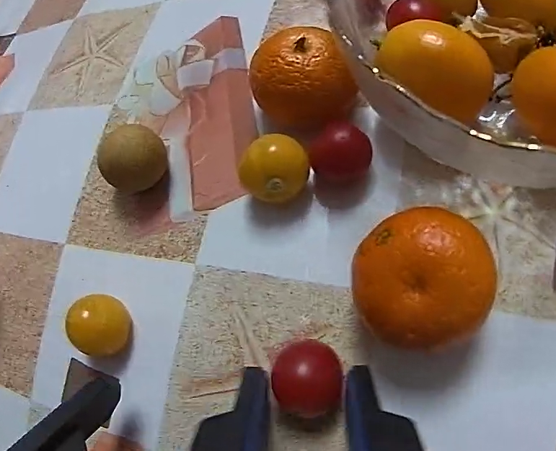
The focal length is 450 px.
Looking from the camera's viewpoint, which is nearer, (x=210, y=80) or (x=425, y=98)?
(x=425, y=98)

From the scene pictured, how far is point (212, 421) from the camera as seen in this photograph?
0.312 feet

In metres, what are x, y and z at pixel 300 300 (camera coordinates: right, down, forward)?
(0.007, 0.023, 0.135)

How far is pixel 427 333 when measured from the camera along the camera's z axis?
3.85 inches

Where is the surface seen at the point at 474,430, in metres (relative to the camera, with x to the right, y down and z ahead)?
(0.056, 0.058, 0.109)

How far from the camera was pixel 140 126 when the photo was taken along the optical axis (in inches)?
5.90

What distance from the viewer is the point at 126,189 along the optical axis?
155mm

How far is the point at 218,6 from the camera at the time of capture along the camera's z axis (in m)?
0.191

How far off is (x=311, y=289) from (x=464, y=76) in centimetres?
7.9

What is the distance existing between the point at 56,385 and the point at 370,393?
0.392 feet

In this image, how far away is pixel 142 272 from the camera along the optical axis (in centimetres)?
15.3

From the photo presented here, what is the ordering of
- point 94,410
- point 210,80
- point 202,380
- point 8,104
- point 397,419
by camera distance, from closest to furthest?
point 397,419 → point 94,410 → point 202,380 → point 210,80 → point 8,104

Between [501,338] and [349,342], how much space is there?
0.152 feet

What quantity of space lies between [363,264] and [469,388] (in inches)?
2.00

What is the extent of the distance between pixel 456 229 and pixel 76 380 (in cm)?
13.9

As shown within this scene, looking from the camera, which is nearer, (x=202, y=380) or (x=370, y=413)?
(x=370, y=413)

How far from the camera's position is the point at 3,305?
167 millimetres

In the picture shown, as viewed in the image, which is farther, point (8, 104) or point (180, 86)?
point (8, 104)

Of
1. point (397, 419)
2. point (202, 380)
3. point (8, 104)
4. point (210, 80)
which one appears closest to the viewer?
point (397, 419)

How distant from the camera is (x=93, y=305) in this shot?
0.136 metres

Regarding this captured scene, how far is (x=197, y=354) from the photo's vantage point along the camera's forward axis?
0.137 m

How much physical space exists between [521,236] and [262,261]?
8.4cm

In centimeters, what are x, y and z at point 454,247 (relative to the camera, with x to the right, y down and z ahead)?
(4.1, 0.5, 9.7)
